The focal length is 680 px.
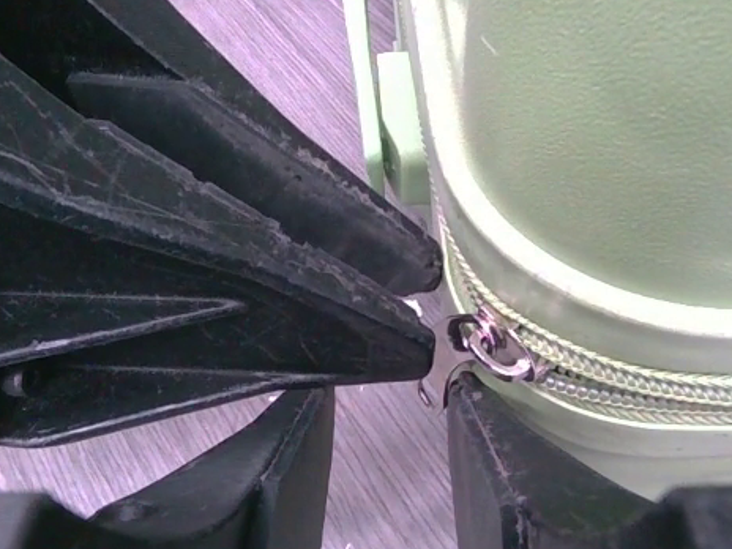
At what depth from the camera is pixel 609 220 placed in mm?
88

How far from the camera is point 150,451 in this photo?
248mm

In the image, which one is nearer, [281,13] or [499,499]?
[499,499]

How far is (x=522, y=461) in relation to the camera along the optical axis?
0.091 m

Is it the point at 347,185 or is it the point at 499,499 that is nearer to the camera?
the point at 499,499

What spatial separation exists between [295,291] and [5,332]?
0.046 meters

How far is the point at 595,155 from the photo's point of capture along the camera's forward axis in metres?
0.083

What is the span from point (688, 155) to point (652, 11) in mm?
18

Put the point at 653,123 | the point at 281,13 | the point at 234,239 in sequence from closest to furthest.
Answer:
the point at 653,123 → the point at 234,239 → the point at 281,13

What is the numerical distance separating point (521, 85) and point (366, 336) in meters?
0.053

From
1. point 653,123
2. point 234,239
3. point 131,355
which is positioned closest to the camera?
point 653,123

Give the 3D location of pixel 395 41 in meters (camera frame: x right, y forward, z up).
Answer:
(0.014, 0.315, 0.106)

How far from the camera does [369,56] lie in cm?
21.1

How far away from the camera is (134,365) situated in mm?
127

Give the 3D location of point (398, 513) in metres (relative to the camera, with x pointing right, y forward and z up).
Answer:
(0.011, 0.225, -0.080)

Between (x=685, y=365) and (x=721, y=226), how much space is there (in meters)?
0.027

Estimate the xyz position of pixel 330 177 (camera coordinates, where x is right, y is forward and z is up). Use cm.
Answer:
(-0.6, 12.0, 1.7)

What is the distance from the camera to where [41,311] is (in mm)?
111

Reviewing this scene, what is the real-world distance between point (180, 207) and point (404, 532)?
161 mm

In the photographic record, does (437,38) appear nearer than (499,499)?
No

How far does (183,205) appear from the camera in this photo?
0.099m

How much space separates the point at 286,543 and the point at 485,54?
66mm

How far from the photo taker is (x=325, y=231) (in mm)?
121
